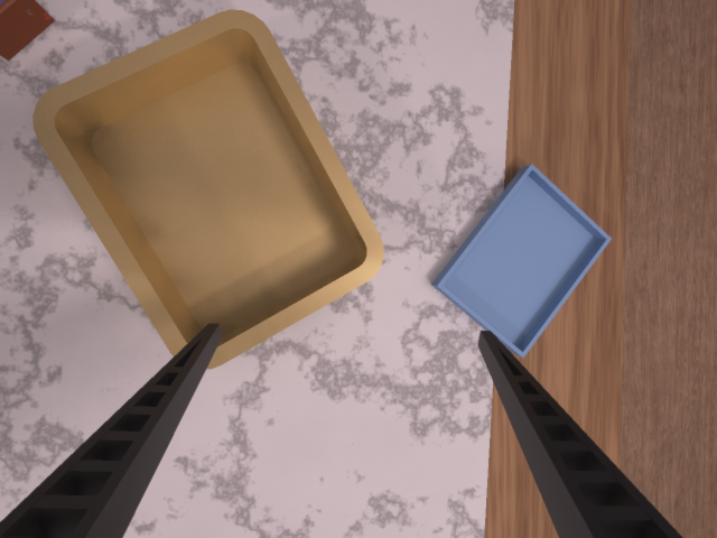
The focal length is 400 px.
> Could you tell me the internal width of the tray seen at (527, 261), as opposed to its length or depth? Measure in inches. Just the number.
2.5
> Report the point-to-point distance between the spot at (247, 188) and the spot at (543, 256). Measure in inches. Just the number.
7.1
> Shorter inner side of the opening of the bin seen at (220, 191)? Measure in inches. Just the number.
3.7
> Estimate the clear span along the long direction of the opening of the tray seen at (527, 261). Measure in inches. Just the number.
3.4
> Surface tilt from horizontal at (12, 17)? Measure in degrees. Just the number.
90
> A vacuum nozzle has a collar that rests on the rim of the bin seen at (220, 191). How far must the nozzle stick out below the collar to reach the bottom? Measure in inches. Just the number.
1.2
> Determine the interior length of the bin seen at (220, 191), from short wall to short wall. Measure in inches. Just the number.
4.8
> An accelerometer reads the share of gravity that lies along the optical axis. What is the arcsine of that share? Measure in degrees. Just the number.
81
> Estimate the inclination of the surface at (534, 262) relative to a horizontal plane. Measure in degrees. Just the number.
0
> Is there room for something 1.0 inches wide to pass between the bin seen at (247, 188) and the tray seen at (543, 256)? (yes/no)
yes
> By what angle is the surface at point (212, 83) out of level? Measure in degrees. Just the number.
1
